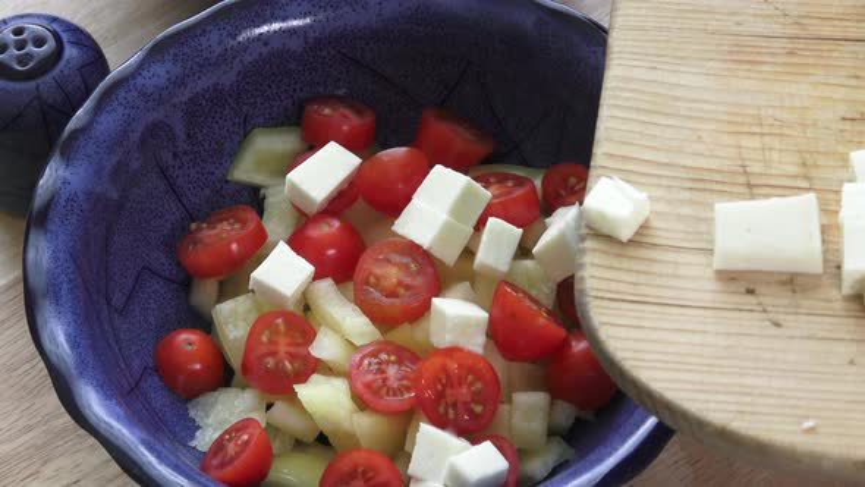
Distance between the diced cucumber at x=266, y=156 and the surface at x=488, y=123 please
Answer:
About 7.4 cm apart.
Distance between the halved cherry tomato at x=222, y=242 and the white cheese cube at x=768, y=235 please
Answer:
About 17.5 cm apart.
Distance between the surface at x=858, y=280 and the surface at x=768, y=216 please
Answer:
About 2.8 cm apart.
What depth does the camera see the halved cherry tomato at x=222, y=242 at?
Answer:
It's roughly 51.5 cm from the lens.
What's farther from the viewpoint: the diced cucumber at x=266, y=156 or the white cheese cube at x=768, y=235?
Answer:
It would be the diced cucumber.
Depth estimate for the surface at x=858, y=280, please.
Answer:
That's 42.0 cm.
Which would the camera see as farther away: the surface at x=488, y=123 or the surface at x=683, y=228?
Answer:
The surface at x=488, y=123, it's more distant.
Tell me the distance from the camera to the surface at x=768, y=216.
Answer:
The camera is 42.9 cm from the surface at x=768, y=216.
